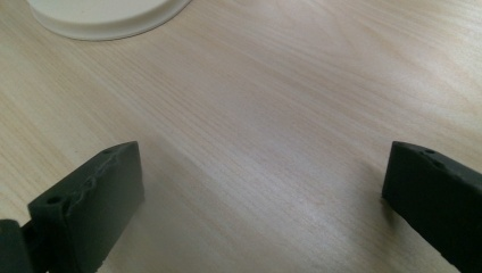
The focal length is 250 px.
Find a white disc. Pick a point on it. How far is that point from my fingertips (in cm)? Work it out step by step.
Where the fingertips would meet: at (260, 150), depth ≈ 11.2 cm
White disc: at (81, 19), depth ≈ 13.0 cm
Forward = object depth - fingertip depth = 13.0 - 11.2 = 1.8 cm
Right of the fingertips ≈ -9.4 cm
Down from the fingertips ≈ -6.8 cm
Straight-line distance = √(forward² + right² + down²) = √(1.8² + (-9.4)² + (-6.8)²) = 11.7 cm
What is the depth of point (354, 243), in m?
0.09
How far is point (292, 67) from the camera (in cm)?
12.7
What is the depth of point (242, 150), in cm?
10.7
